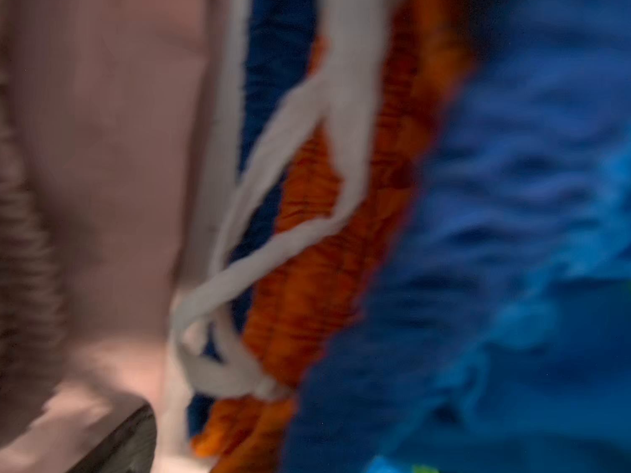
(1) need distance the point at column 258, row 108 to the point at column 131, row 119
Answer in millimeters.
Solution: 32mm or so.
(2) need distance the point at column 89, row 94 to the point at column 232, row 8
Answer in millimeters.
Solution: 38mm or so.
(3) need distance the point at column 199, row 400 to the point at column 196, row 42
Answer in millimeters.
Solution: 95mm or so.
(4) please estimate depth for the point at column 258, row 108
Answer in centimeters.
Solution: It's 7.7cm away.
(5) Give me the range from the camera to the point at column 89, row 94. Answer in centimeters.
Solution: About 6.3cm from the camera.
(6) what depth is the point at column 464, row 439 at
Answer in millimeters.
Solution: Approximately 68mm.
